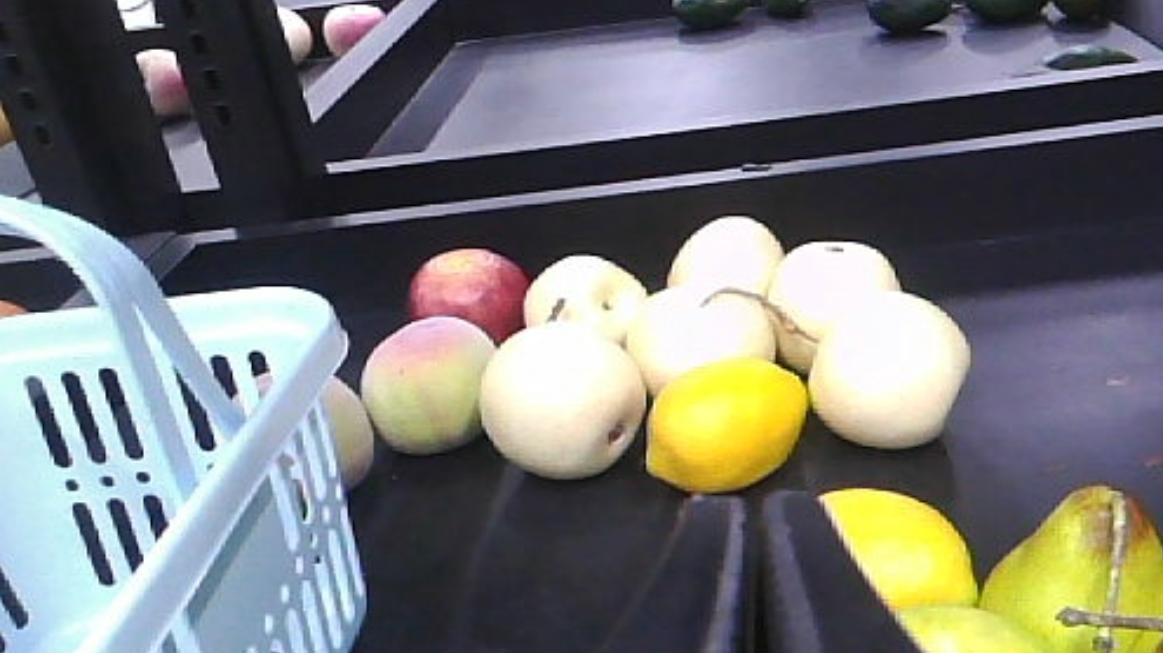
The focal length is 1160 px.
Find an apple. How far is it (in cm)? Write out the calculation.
Location: (565, 388)
Endpoints: (493, 358), (629, 443)
Apparent size = sqrt((629 - 493)**2 + (443 - 358)**2) = 160 px
Physical size ~ 8.4 cm
Depth = focal length * physical size / apparent size = 1160 * 8.4 / 160 = 60.9 cm
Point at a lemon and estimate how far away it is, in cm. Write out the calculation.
Location: (727, 421)
Endpoints: (647, 425), (802, 425)
Apparent size = 802 - 647 = 155 px
Physical size ~ 7.9 cm
Depth = focal length * physical size / apparent size = 1160 * 7.9 / 155 = 59.1 cm
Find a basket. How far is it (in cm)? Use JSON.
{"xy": [182, 581], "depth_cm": 34.3}
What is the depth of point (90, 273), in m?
0.34
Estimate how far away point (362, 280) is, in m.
0.84
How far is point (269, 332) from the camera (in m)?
0.50
